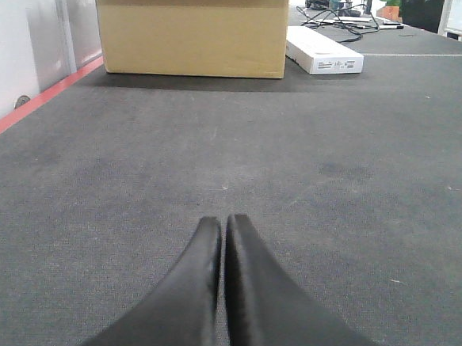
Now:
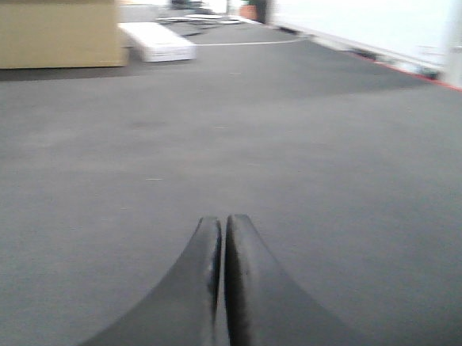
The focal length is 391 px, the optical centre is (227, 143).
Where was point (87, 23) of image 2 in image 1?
[252, 29]
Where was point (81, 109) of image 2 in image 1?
[251, 136]
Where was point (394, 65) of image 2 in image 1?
out of view
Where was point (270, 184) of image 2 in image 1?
out of view
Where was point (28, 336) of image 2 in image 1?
out of view
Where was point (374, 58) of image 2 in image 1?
out of view
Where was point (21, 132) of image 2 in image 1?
[191, 163]
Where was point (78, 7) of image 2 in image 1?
[245, 11]
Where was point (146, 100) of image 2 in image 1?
[326, 130]
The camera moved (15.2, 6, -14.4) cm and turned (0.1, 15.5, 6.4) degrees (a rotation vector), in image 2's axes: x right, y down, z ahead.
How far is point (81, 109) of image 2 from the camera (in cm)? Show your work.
Same point in image 1: (251, 136)
Lens distortion: small
Without the rotation = (251, 136) rotated by (-0.1, -15.5, -6.4) degrees = (143, 140)
Shift in x = 143 − 81 = 62 px
Pixels from centre = 143 − 227 = -84 px
Depth = (focal length × move right − pixels from centre × move ahead) ÷ shift = (391 × 15.2 − (-84) × (-14.4)) ÷ 62 = (5943.2 − 1209.6) ÷ 62 = 4733.6 ÷ 62 = 76.3 cm
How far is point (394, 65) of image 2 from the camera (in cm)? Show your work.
Same point in image 1: out of view, so can't triangulate
Estimated depth ≈ 122.0 cm
